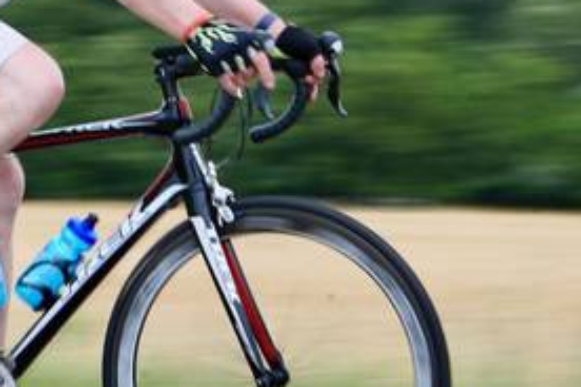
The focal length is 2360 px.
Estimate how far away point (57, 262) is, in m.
5.22
